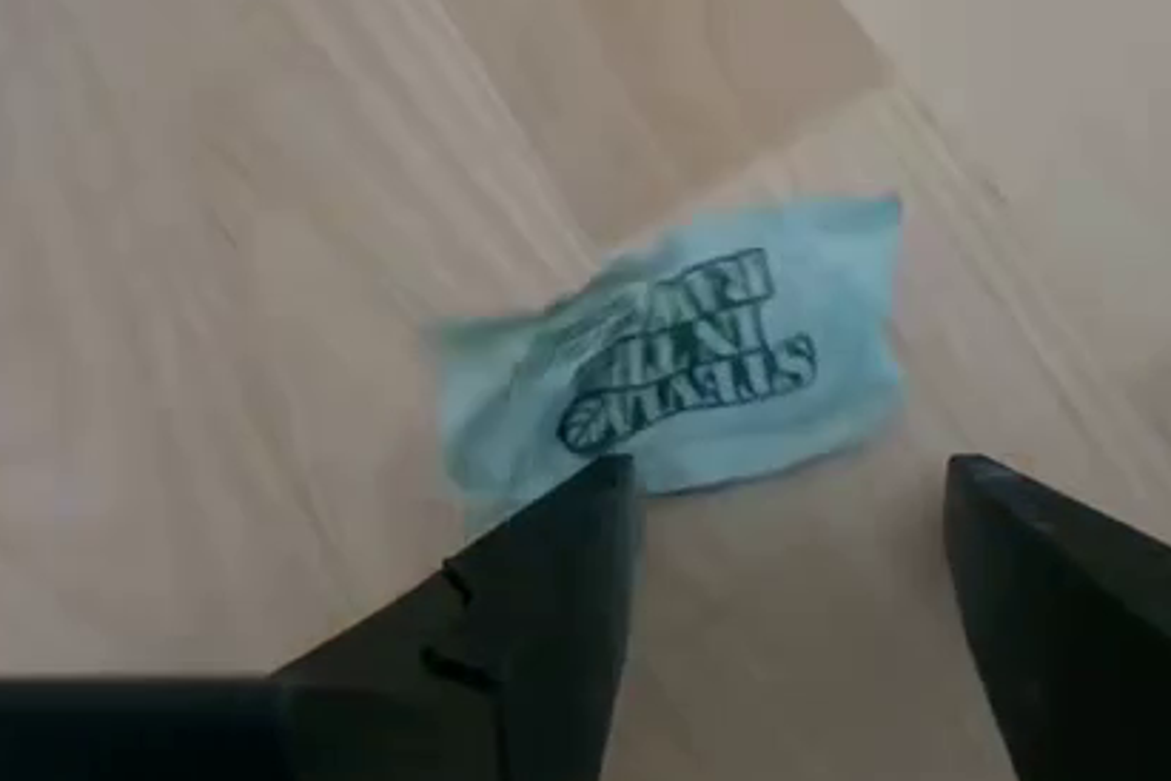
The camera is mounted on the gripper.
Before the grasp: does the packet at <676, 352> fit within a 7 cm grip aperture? yep
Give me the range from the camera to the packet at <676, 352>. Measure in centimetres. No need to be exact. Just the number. 12
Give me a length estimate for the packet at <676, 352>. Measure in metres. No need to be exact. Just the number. 0.06
